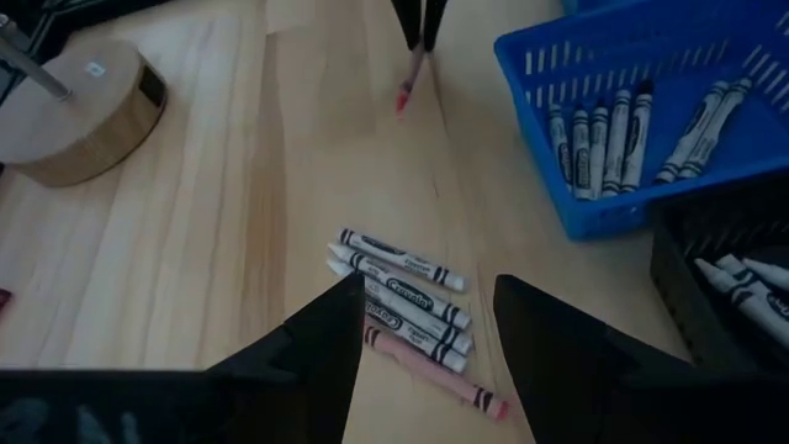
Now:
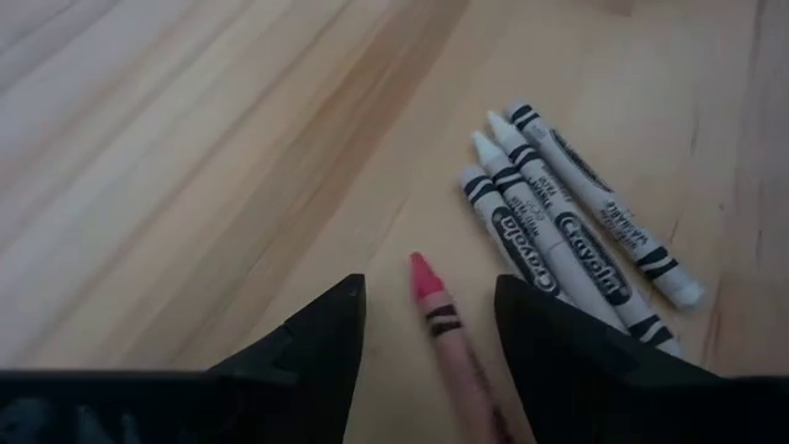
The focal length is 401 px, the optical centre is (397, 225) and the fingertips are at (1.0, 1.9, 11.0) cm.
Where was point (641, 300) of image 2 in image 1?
[439, 301]
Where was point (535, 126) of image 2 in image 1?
[353, 240]
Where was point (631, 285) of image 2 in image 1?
[432, 298]
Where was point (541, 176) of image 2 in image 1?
[369, 267]
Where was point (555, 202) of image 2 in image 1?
[381, 277]
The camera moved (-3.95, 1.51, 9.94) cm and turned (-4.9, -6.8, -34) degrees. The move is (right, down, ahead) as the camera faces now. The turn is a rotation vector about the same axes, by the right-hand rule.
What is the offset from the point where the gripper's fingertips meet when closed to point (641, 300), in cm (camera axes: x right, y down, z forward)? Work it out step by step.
In image 1: (439, 301)
Lens distortion: small
Corrected for the turn = (439, 301) rotated by (4.9, 6.8, 34) degrees = (444, 293)
Parallax in x = 444 - 641 = -197 px
Pixels from centre = 444 - 397 = 47 px
Depth = (focal length * move right - pixels from centre * move ahead) / parallax = (401 * (-3.95) - 47 * 9.94) / (-197) = (-1583.95 - 467.18) / (-197) = -2051.13 / (-197) = 10.4 cm
Right of the camera = (x - centre x) * depth / focal length = (641 - 397) * 10.4 / 401 = 6.3 cm
Down from the camera = (y - centre y) * depth / focal length = (300 - 225) * 10.4 / 401 = 1.9 cm
Offset = (right, down, depth) - fingertips = (6.3, 1.9, 10.4) - (1.0, 1.9, 11.0) = (5.3, 0.0, -0.6) cm
Is that point where the fingertips would close? no
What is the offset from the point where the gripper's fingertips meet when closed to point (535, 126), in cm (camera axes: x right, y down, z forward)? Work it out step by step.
In image 1: (353, 240)
Lens distortion: small
Corrected for the turn = (353, 240) rotated by (4.9, 6.8, 34) degrees = (407, 194)
Parallax in x = 407 - 535 = -128 px
Pixels from centre = 407 - 397 = 10 px
Depth = (focal length * move right - pixels from centre * move ahead) / parallax = (401 * (-3.95) - 10 * 9.94) / (-128) = (-1583.95 - 99.4) / (-128) = -1683.35 / (-128) = 13.2 cm
Right of the camera = (x - centre x) * depth / focal length = (535 - 397) * 13.2 / 401 = 4.5 cm
Down from the camera = (y - centre y) * depth / focal length = (126 - 225) * 13.2 / 401 = -3.3 cm
Offset = (right, down, depth) - fingertips = (4.5, -3.3, 13.2) - (1.0, 1.9, 11.0) = (3.5, -5.2, 2.2) cm
Is that point where the fingertips would close? no
